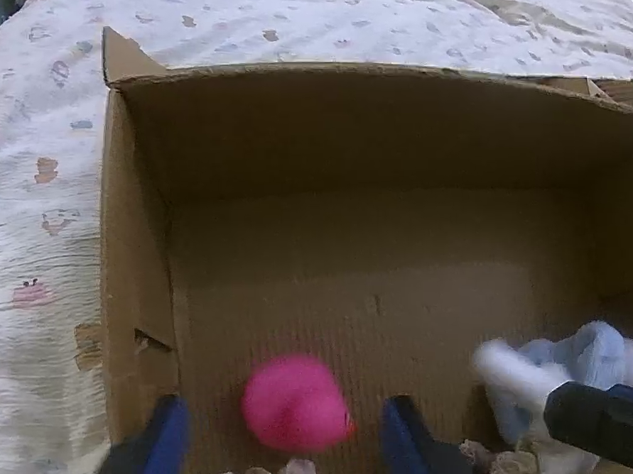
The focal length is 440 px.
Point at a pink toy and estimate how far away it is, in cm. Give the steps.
Position in the image: (292, 406)
Edges: (247, 424), (338, 388)
Size in pixels = √((338 - 247)² + (424 - 388)²) = 98 px
Actual size ≈ 4.4 cm
Depth = focal length · actual size / size in pixels = 440 · 4.4 / 98 = 19.8 cm
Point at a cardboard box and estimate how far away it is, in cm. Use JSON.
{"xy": [379, 221], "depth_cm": 23.6}
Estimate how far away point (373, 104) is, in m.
0.158
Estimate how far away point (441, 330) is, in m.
0.225
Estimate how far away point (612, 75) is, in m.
0.498
